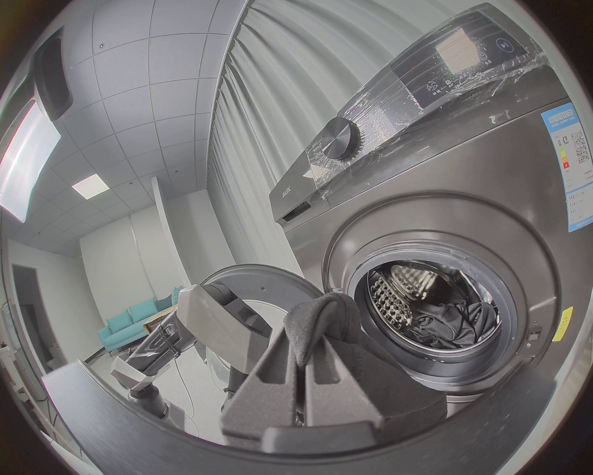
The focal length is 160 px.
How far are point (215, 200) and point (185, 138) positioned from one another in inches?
63.19

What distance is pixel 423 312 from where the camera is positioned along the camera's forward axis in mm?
369

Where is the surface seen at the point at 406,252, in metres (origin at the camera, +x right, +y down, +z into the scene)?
(0.150, 0.021, 0.195)

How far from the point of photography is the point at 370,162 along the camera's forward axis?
184 millimetres

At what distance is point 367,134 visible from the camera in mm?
169

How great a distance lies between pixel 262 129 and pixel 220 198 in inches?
91.75

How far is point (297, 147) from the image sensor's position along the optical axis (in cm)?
95.6

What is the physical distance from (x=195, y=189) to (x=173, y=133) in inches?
85.79

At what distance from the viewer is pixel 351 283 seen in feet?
1.025

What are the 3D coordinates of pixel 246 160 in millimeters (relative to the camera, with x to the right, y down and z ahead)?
(-551, -815, 1583)

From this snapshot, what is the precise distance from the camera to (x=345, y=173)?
0.217 meters

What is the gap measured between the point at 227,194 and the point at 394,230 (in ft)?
9.296

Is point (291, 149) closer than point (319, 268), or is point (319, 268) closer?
point (319, 268)

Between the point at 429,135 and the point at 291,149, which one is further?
the point at 291,149

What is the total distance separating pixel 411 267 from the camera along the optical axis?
0.475 metres

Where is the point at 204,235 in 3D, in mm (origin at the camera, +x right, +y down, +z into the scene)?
(-2434, -47, 3851)

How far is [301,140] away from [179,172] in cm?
348.1

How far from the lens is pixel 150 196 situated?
2.910m

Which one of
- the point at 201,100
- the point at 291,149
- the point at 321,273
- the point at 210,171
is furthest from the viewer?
the point at 210,171

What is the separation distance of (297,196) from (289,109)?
0.934 m

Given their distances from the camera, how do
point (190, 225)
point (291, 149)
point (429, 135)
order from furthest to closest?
point (190, 225)
point (291, 149)
point (429, 135)

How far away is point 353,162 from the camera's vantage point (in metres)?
0.197
